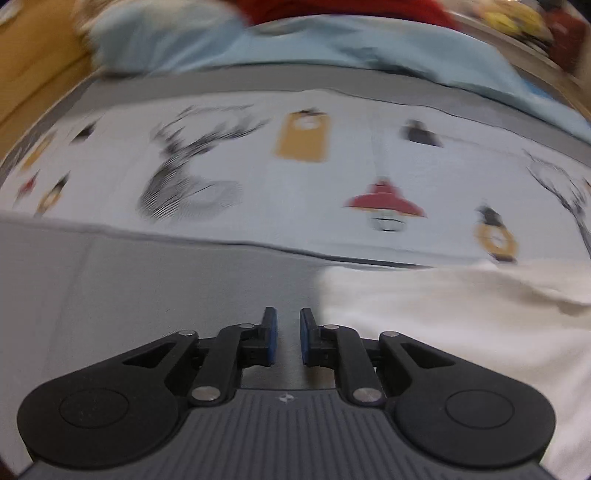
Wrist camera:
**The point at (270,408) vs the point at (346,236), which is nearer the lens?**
the point at (270,408)

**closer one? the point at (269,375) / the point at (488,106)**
the point at (269,375)

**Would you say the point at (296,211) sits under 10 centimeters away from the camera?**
no

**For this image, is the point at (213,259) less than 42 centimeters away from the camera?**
yes

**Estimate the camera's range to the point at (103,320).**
21.0 centimeters

